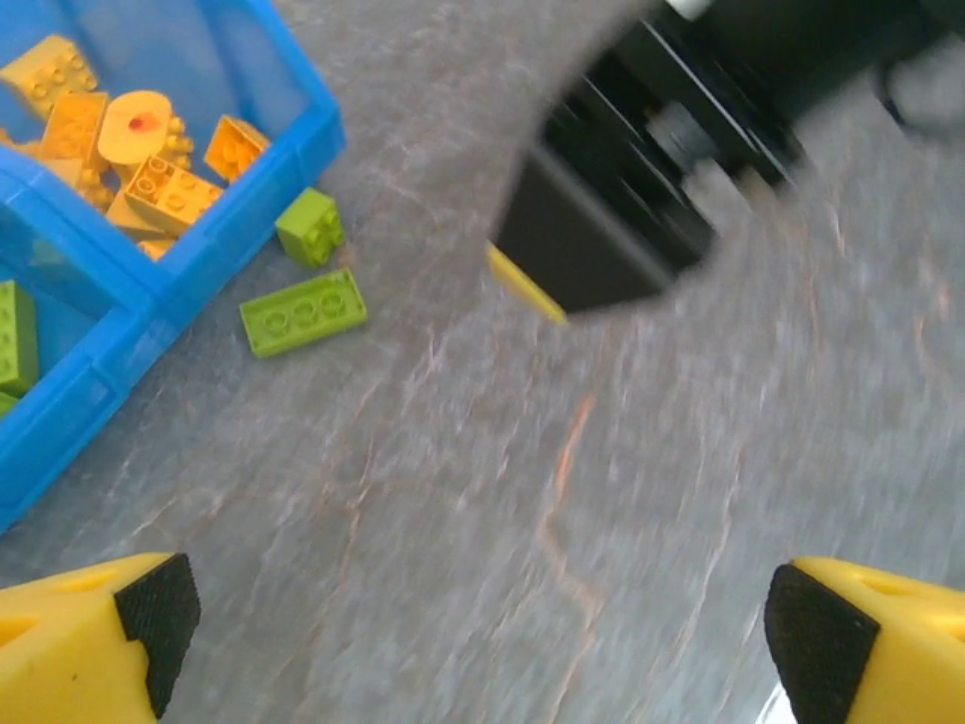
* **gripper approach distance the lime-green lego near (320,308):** 9.5in.
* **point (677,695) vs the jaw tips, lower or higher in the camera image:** Lower.
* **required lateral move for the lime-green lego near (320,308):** Left.
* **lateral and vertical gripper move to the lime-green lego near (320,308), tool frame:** 3.6in left, 1.7in down.
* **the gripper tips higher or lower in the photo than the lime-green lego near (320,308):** Lower.
